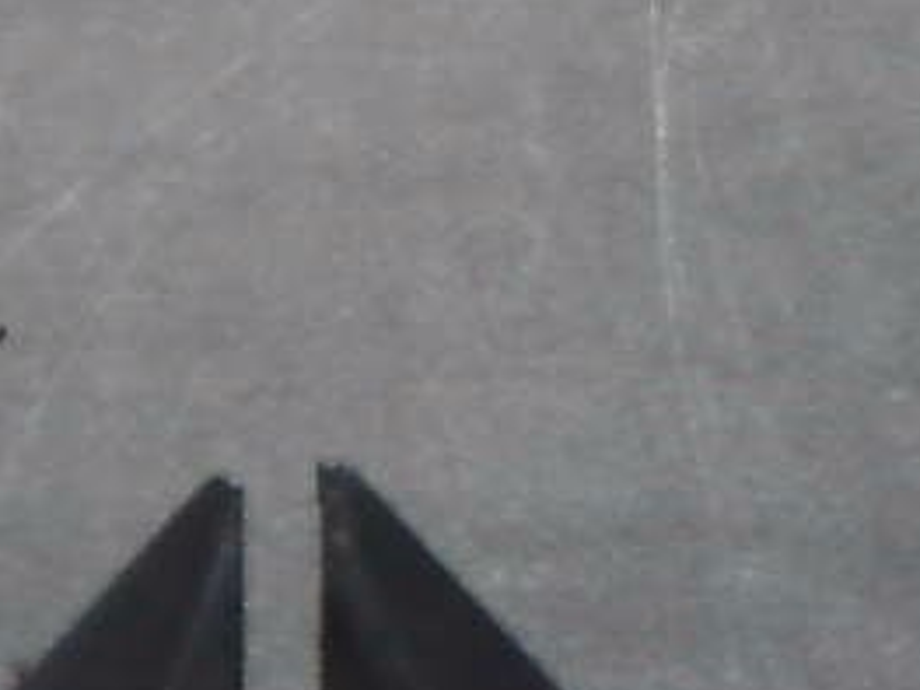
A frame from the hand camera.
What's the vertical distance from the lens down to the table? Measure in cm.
20.6
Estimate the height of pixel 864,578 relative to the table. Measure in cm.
0.0
